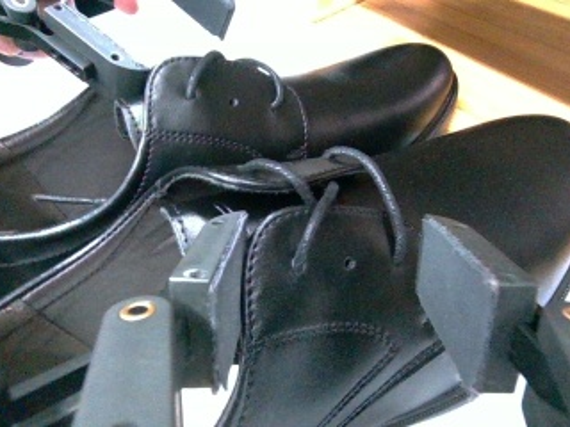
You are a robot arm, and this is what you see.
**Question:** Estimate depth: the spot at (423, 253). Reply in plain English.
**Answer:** The camera is 0.098 metres from the spot at (423, 253).

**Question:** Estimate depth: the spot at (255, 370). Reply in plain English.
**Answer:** The camera is 0.104 metres from the spot at (255, 370).

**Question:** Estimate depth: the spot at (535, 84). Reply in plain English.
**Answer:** The camera is 0.262 metres from the spot at (535, 84).

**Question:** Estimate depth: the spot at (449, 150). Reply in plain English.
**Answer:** The camera is 0.166 metres from the spot at (449, 150).

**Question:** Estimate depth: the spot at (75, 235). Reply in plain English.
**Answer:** The camera is 0.142 metres from the spot at (75, 235).

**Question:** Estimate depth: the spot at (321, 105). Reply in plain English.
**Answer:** The camera is 0.184 metres from the spot at (321, 105).

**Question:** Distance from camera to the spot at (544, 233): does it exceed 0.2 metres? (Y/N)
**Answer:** N.

